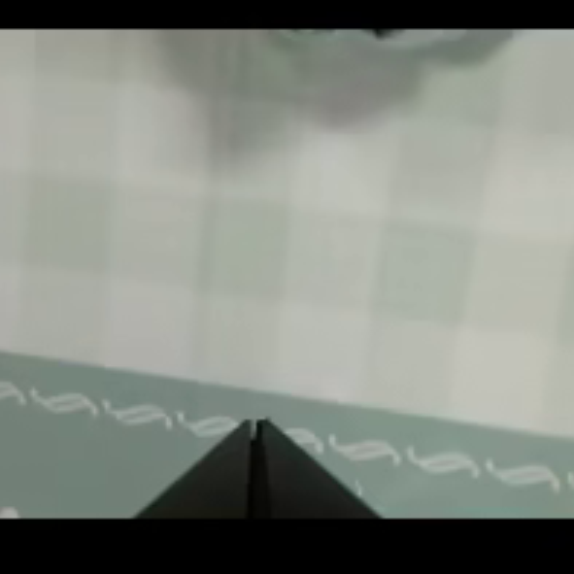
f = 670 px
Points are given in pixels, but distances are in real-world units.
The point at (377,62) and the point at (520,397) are 16.3 centimetres apart.
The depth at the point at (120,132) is 30.5 centimetres.
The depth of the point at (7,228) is 31.1 centimetres.
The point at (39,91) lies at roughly 30.4 centimetres from the camera.
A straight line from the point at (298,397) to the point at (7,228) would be 16.0 centimetres long.
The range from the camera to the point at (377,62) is 29.7 centimetres.
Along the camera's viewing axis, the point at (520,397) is 30.9 centimetres out.
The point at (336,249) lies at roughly 30.7 centimetres from the camera.
